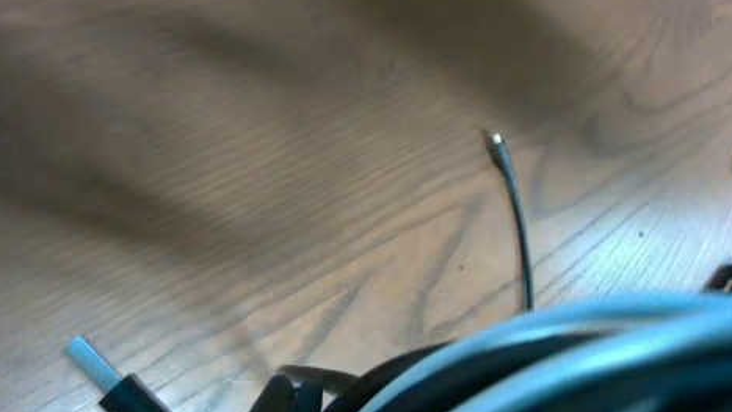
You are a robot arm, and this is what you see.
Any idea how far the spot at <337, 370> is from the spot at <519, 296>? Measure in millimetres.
148
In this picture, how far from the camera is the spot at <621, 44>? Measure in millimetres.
483
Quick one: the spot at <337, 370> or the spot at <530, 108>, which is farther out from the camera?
spot at <530, 108>
